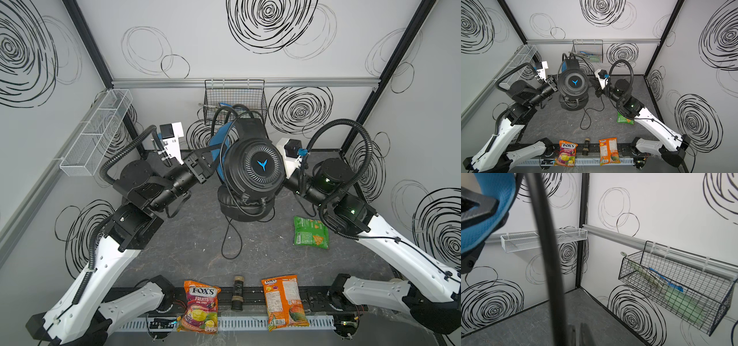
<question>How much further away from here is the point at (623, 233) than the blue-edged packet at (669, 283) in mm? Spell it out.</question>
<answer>Two hundred thirty-one millimetres</answer>
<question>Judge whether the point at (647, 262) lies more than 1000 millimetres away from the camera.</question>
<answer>No</answer>
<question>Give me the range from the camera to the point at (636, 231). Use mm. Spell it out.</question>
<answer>Six hundred thirty-five millimetres</answer>
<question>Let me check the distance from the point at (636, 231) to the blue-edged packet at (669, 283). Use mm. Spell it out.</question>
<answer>Two hundred sixty-six millimetres</answer>
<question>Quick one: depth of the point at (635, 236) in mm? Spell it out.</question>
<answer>Six hundred forty-one millimetres</answer>
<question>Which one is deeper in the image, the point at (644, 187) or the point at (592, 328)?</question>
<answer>The point at (592, 328)</answer>
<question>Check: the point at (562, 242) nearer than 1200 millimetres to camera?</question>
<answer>Yes</answer>
